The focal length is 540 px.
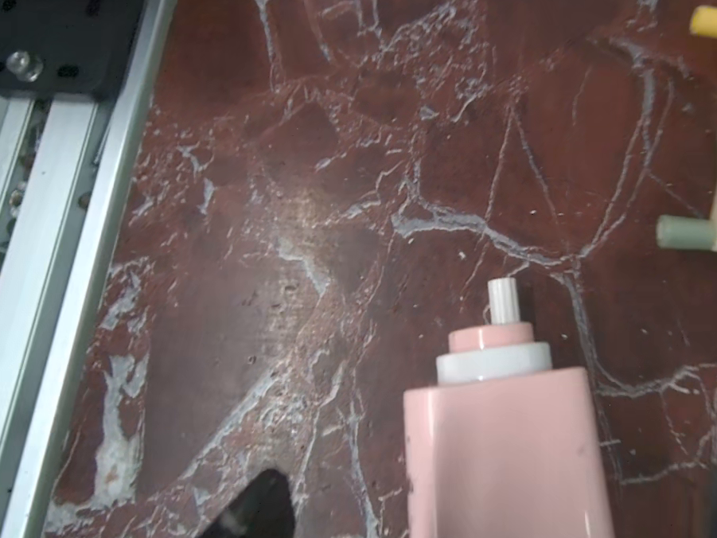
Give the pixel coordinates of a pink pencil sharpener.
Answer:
[508, 505]

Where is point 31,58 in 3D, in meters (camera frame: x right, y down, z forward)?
(-0.143, -0.092, 0.279)

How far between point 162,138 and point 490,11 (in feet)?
0.542

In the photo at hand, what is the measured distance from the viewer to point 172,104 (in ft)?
0.912

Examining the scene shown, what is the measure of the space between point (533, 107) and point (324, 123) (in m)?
0.099

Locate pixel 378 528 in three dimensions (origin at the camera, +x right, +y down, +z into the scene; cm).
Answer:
(1.1, 9.1, 22.5)

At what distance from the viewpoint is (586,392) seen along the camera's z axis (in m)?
0.144

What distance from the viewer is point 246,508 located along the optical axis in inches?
3.74

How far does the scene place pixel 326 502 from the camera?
232 millimetres

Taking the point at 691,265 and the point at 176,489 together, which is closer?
the point at 691,265

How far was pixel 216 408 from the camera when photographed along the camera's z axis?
249mm

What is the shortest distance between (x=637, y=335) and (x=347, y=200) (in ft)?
0.453

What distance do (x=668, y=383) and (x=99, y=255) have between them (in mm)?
250

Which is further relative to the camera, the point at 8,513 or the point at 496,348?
the point at 8,513

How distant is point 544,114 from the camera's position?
23.2 centimetres

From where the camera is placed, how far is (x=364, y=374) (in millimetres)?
236

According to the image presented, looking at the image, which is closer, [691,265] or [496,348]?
[496,348]

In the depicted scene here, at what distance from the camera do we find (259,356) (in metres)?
0.248
